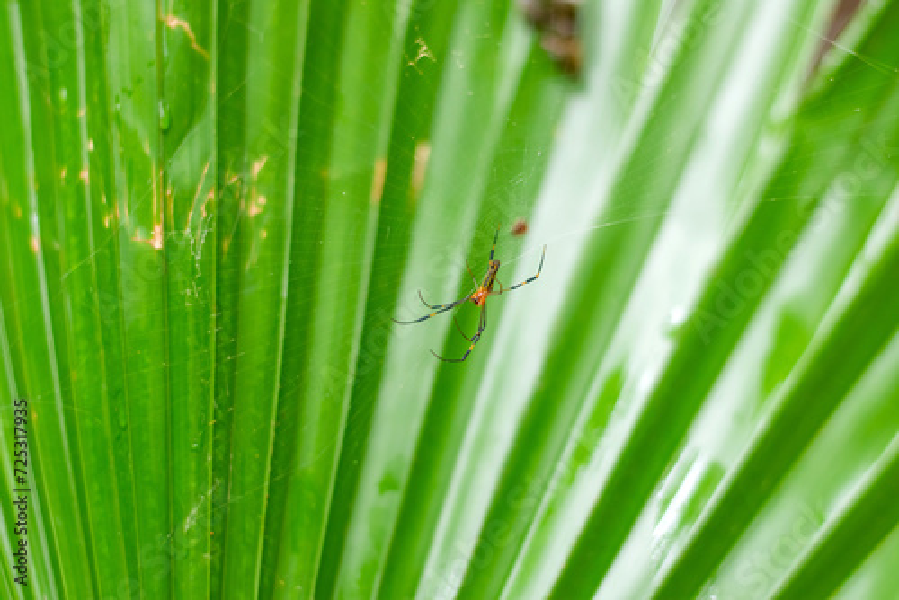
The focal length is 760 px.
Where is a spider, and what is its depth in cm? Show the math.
Pixel: (475, 299)
Edges: (432, 351), (545, 247)
Span in pixels = sqrt((545 - 432)**2 + (351 - 247)**2) = 154 px
Real span ~ 5.0 cm
Distance = focal length * real span / span in pixels = 760 * 5.0 / 154 = 24.7 cm
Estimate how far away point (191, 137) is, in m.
0.257
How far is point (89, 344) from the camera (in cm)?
28.0
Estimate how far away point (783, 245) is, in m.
0.201
